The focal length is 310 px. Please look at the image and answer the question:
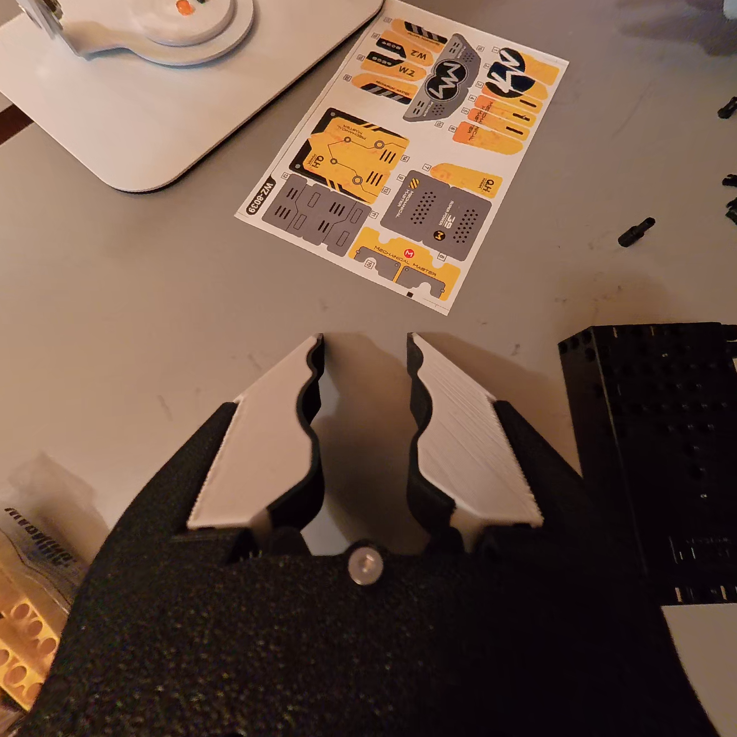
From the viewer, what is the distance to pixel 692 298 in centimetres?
16.2

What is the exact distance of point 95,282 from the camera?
162mm

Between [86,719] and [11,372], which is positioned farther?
[11,372]

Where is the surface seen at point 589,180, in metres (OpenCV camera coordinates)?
(0.127, -0.109, 0.178)

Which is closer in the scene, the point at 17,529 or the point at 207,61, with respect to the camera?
the point at 17,529

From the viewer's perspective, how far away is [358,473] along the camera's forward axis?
14.2 cm

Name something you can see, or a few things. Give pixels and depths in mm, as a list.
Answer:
- black perforated block (654,438): 122 mm
- grey tabletop (119,299): 160 mm

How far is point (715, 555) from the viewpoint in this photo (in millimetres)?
112

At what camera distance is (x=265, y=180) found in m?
0.18

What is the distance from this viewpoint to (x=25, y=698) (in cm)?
10.0

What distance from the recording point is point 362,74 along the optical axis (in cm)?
19.5

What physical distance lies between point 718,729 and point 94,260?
34.8 centimetres

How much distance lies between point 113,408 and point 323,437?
101 mm

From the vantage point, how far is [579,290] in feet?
0.54

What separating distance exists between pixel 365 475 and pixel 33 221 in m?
0.23

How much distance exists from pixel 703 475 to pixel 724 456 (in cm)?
1.2

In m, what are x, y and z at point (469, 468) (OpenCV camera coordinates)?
(0.024, 0.024, 0.074)

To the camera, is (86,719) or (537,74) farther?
(537,74)
